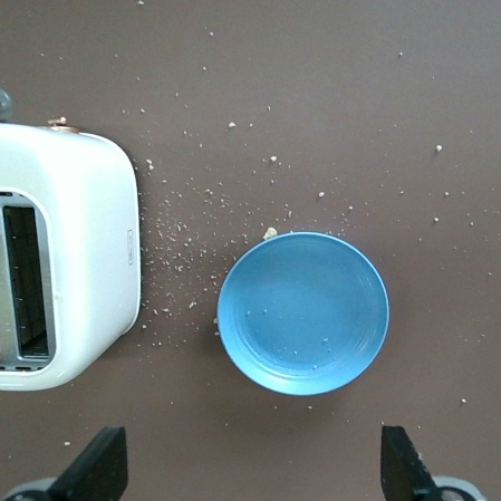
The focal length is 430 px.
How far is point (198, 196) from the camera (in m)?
0.490
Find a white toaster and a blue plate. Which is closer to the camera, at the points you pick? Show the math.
White toaster: pixel (78, 222), depth: about 34.9 cm
Blue plate: pixel (305, 312), depth: about 51.8 cm
Comparison: 34.9 < 51.8
Answer: white toaster
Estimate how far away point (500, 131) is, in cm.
47.7
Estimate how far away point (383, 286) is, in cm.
48.8
